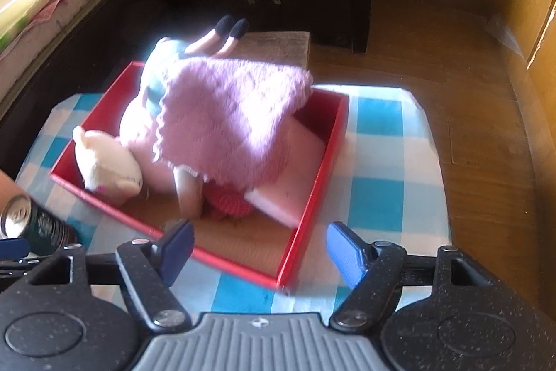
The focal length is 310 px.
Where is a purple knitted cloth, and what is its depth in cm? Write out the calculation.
Location: (221, 126)
Endpoints: (161, 105), (285, 132)
Size in pixels = sqrt((285 - 161)^2 + (132 - 105)^2) = 127 px
True size ≈ 10.4 cm
Distance from the camera = focal length * true size / size in pixels = 310 * 10.4 / 127 = 25.4 cm
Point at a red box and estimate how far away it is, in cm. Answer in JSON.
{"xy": [325, 111], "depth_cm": 30.6}
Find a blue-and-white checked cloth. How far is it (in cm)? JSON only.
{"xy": [385, 187], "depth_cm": 29.8}
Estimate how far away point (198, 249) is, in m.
0.23
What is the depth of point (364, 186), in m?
0.30
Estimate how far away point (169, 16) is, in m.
0.82
